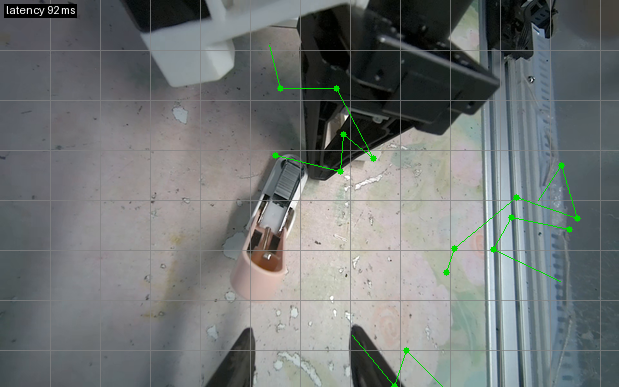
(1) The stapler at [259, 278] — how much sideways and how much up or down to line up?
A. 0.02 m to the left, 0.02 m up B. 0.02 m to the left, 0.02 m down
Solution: A
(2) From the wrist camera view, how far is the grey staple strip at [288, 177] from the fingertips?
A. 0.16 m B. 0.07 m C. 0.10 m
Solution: C
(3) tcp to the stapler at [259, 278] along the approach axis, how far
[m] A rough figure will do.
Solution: 0.01 m.
